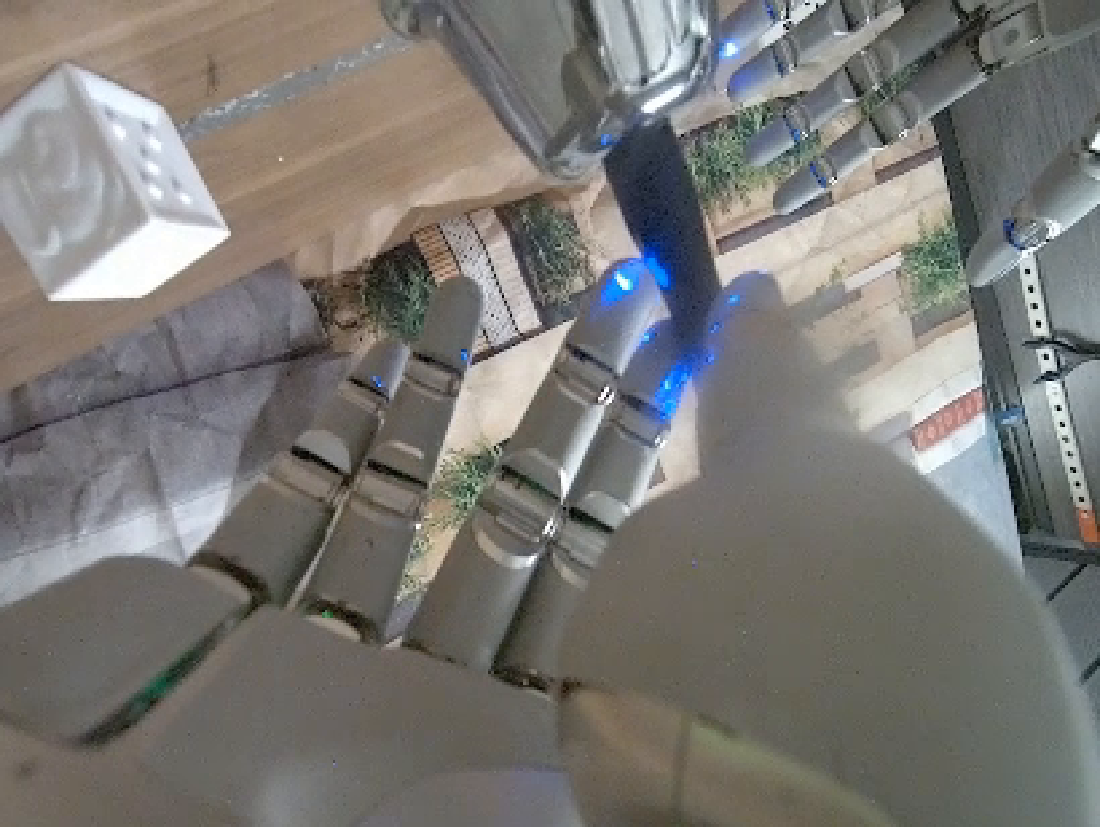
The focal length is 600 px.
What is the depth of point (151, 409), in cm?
50.9
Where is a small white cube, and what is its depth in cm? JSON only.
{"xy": [81, 165], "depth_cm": 20.5}
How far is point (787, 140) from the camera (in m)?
0.292
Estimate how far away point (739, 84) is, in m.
0.289
